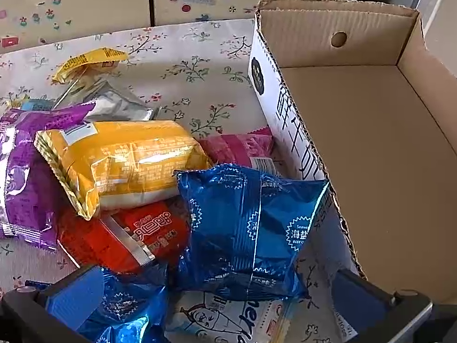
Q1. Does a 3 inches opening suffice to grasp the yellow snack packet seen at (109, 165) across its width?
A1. yep

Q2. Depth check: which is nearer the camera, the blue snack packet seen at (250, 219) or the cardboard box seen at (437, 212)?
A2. blue snack packet

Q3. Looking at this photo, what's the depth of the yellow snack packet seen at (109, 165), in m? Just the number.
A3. 0.200

